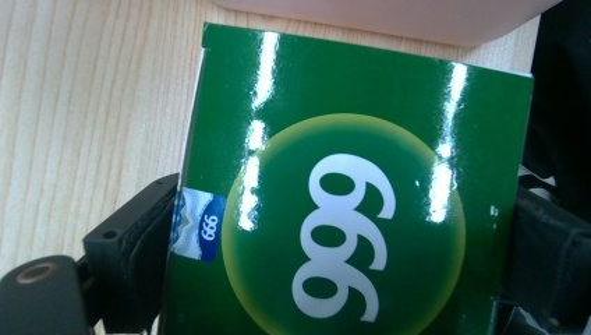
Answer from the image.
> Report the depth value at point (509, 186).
Close to 7.3 centimetres.
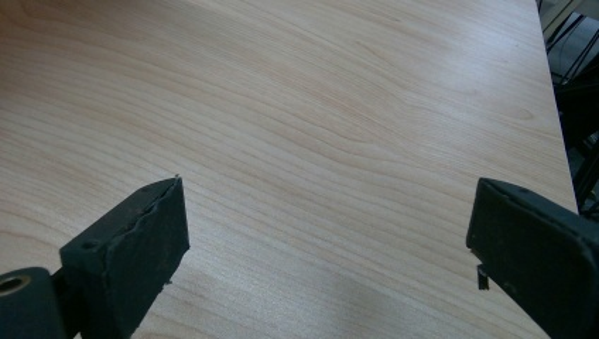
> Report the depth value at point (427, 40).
Close to 26.8 centimetres.
